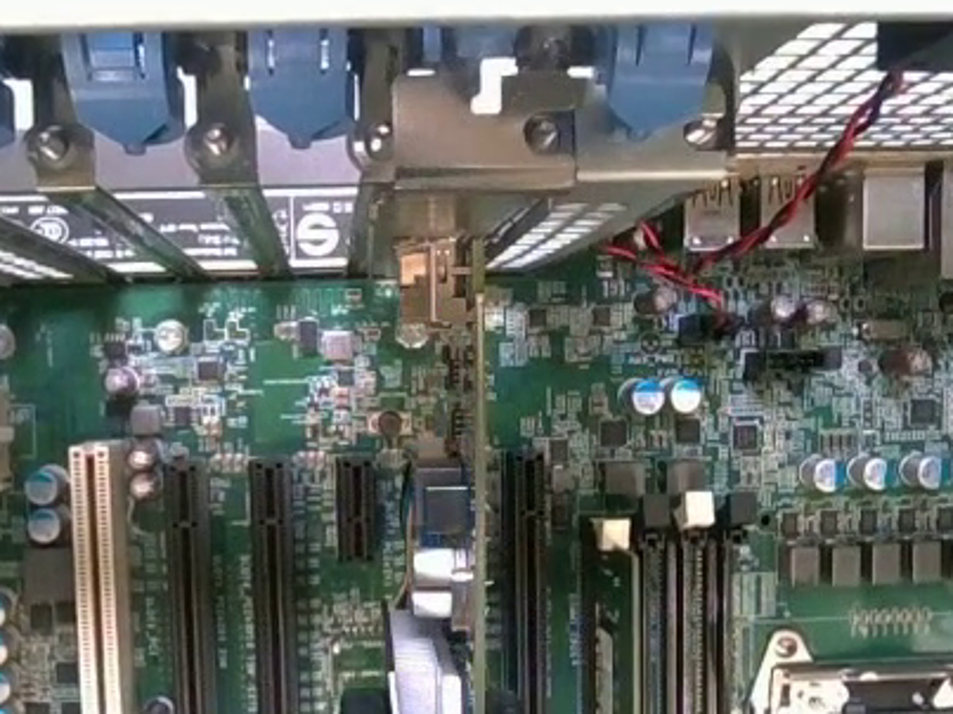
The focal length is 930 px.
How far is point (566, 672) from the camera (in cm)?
23.2
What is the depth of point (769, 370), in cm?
22.7
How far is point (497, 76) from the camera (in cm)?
11.5
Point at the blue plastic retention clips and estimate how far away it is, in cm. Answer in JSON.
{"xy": [114, 83], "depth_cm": 10.2}
